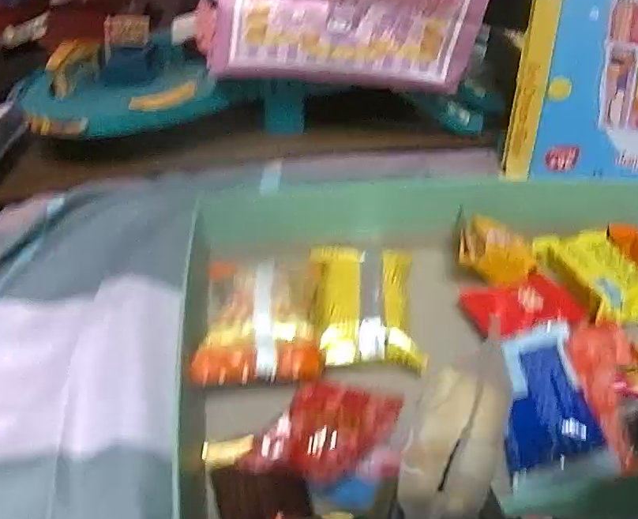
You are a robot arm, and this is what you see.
For this image, is point (152, 374) less than 500 mm away from the camera?
a. No b. Yes

b. Yes

Give me the range from the camera to point (488, 73).
a. 447 mm b. 644 mm

b. 644 mm

Which object, point (393, 125) or point (299, 238), has more distance to the camera?
a. point (299, 238) b. point (393, 125)

b. point (393, 125)

Which is more close to camera, point (217, 406) or point (410, 221)?
a. point (217, 406) b. point (410, 221)

a. point (217, 406)

How far does the camera sit from point (210, 270)?
a. 729 mm b. 1411 mm c. 376 mm d. 2734 mm

c. 376 mm

What's the straight distance from point (299, 238) over to point (393, 125)?
a. 207 mm b. 120 mm

a. 207 mm

how far apart point (410, 221) and point (217, 406)
a. 180 mm b. 66 mm c. 92 mm d. 129 mm

a. 180 mm

